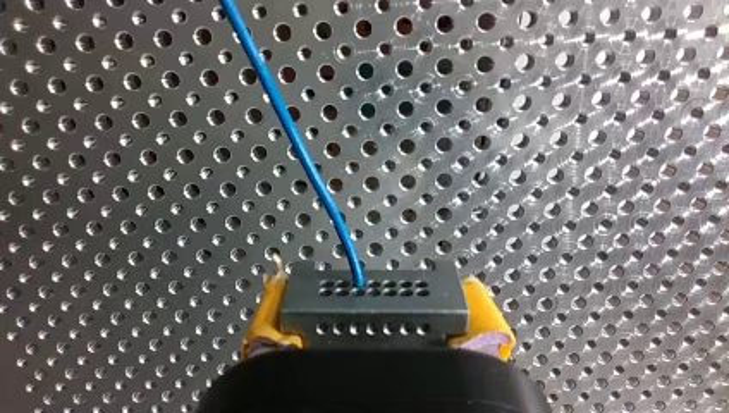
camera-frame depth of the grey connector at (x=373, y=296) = 12.0 cm.
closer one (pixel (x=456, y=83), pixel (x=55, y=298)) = Pixel (x=456, y=83).
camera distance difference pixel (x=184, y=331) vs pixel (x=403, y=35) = 6.4 cm.
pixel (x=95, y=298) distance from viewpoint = 31.8 cm.
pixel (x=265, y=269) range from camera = 30.9 cm.
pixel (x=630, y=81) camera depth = 26.5 cm.
